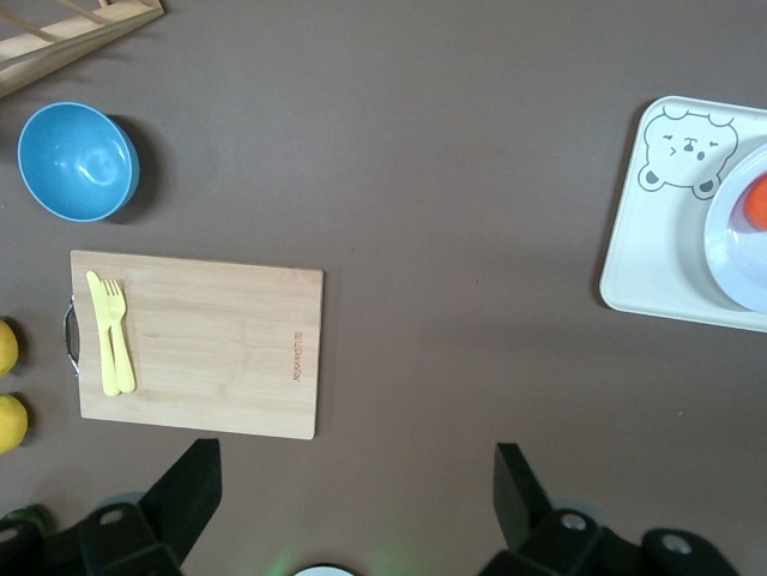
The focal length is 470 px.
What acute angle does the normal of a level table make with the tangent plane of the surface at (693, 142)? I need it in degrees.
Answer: Approximately 90 deg
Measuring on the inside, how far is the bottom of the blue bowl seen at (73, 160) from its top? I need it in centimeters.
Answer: Approximately 4 cm
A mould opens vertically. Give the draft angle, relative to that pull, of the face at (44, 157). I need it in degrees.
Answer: Approximately 38 deg
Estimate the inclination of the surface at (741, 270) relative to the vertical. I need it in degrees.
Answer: Approximately 89 deg
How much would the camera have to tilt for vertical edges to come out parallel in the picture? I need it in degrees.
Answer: Approximately 79 deg
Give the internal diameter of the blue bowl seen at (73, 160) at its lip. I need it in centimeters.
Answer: Approximately 12 cm
